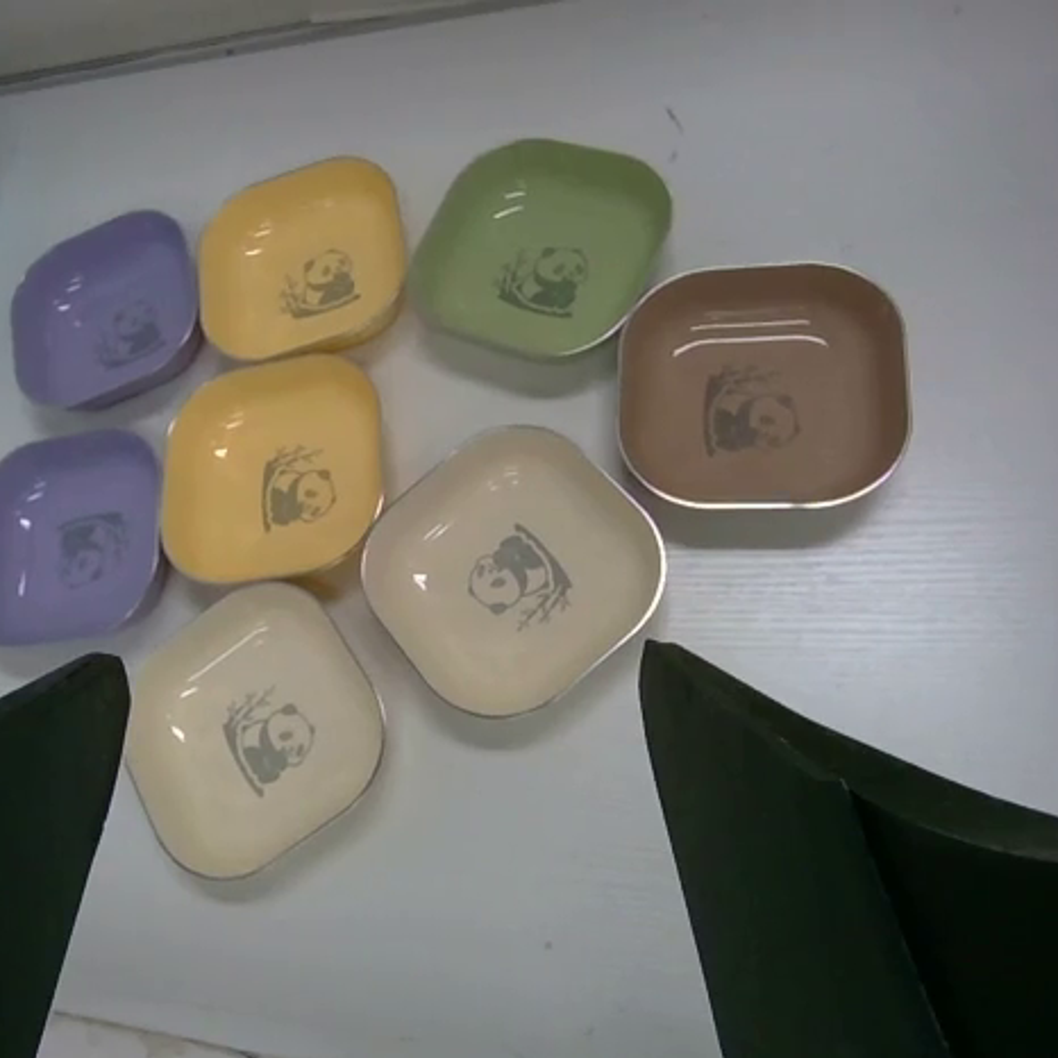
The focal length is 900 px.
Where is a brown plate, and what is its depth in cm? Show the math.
Pixel: (763, 373)
Opposite edges: (620, 385), (907, 385)
Apparent size = 907 - 620 = 287 px
Actual size ≈ 14.4 cm
Distance from the camera = focal length × actual size / apparent size = 900 × 14.4 / 287 = 45.2 cm
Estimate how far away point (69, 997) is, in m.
0.497
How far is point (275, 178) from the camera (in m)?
0.616
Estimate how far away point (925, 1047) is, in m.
0.069
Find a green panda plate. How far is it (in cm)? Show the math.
Pixel: (536, 250)
Opposite edges: (440, 211), (649, 281)
Apparent size = √((649 - 440)² + (281 - 211)²) = 220 px
Actual size ≈ 14.0 cm
Distance from the camera = focal length × actual size / apparent size = 900 × 14.0 / 220 = 57.3 cm
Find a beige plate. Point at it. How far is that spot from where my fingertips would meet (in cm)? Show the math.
Where the fingertips would meet: pixel (381, 668), depth ≈ 14.9 cm
Beige plate: pixel (511, 568), depth ≈ 50.4 cm
Forward = object depth - fingertip depth = 50.4 - 14.9 = 35.5 cm
Right of the fingertips ≈ 6.0 cm
Down from the fingertips ≈ -1.0 cm
Straight-line distance = √(forward² + right² + down²) = √(35.5² + 6.0² + (-1.0)²) = 36.0 cm
